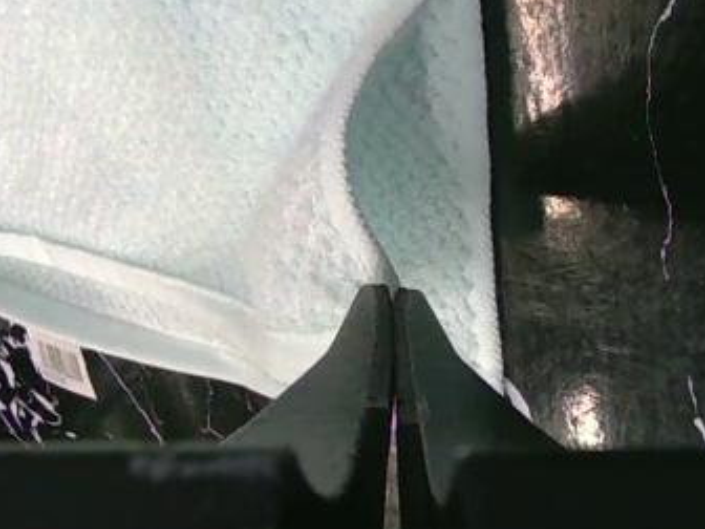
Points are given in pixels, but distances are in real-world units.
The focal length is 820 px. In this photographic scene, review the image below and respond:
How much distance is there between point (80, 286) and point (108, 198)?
0.039 m

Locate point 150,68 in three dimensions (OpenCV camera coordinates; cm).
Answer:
(-4.8, -4.7, 19.5)

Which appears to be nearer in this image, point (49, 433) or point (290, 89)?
point (290, 89)

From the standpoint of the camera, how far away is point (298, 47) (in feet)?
0.545

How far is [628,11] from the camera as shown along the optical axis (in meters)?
0.131

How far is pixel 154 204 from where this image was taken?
218mm

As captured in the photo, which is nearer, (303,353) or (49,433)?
(303,353)

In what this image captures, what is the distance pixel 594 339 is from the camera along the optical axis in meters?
0.169

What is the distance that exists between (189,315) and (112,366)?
68mm

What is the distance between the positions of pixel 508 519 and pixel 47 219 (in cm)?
23.7

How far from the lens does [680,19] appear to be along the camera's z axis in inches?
5.02

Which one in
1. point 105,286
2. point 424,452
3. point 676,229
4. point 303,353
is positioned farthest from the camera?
point 105,286

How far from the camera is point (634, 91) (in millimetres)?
138

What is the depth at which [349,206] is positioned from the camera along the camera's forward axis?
0.581 ft

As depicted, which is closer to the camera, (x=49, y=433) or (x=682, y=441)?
(x=682, y=441)

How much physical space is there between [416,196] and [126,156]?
0.085 metres

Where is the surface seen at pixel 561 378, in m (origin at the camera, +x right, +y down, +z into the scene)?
(0.046, 0.025, 0.180)

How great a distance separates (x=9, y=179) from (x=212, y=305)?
78 millimetres

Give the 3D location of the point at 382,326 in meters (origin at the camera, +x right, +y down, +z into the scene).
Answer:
(0.005, 0.009, 0.124)

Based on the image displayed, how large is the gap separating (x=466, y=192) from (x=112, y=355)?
0.540 ft

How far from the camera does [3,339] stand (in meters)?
0.325

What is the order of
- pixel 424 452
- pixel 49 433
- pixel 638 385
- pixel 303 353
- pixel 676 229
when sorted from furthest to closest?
pixel 49 433
pixel 303 353
pixel 638 385
pixel 676 229
pixel 424 452

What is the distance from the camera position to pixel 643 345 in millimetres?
163
